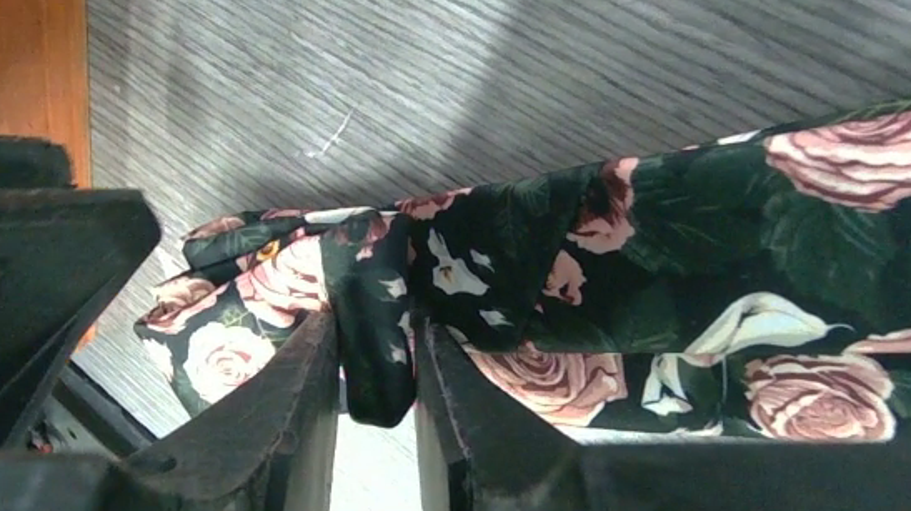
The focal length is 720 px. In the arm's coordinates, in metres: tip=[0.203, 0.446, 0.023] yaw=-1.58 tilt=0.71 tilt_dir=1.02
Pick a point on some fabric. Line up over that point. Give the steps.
Fabric: pixel (816, 280)
Spot straight below the gripper: (404, 311)
Gap right in the image: about 0.072 m
Gap up in the image: about 0.044 m
Image right, in the arm's axes = (cos(yaw), sin(yaw)) = (cos(-1.58), sin(-1.58)) = (-0.009, -1.000)
Image up, in the arm's axes = (-sin(yaw), cos(yaw)) = (1.000, -0.009)
Move = gap right * image right + gap up * image up = 0.072 * (-0.009, -1.000) + 0.044 * (1.000, -0.009) = (0.043, -0.072) m
Target = tip + move = (0.203, 0.446) + (0.043, -0.072) = (0.246, 0.374) m
Length of the move = sqrt(0.043^2 + (-0.072)^2) = 0.084 m
Lined up before the move (within 0.02 m)? 0.084 >= 0.02, so no
